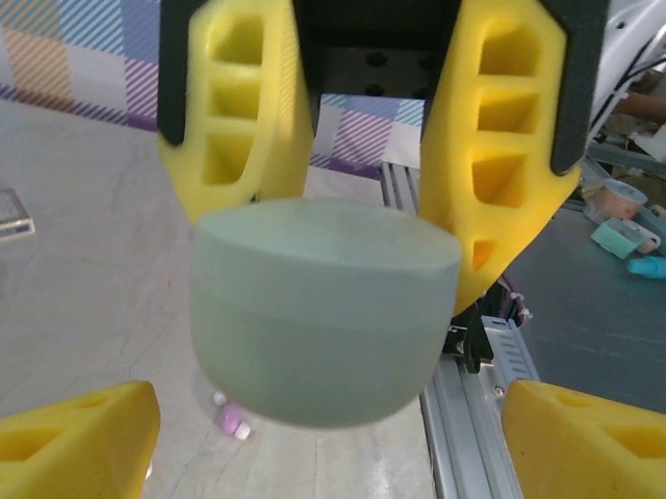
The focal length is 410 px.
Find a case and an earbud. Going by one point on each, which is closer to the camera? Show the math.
Case: pixel (325, 313), depth ≈ 4.4 cm
Earbud: pixel (230, 419), depth ≈ 30.2 cm
Comparison: 4.4 < 30.2
Closer: case
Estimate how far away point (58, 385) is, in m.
0.300
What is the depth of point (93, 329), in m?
0.343
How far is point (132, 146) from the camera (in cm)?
57.7
